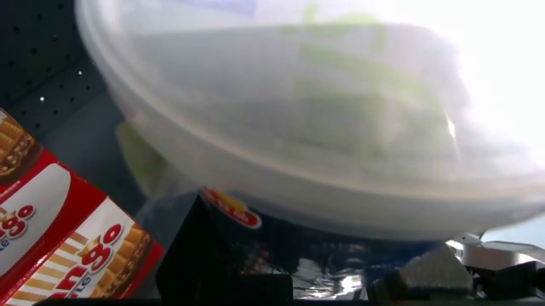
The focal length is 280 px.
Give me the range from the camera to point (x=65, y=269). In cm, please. 16.2 cm
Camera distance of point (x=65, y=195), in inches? 6.5 in
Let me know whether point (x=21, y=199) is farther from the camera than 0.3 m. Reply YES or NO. NO
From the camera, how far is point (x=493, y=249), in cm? 39.9 cm
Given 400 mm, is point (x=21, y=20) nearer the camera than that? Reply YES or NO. YES
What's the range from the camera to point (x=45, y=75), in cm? 30.5 cm
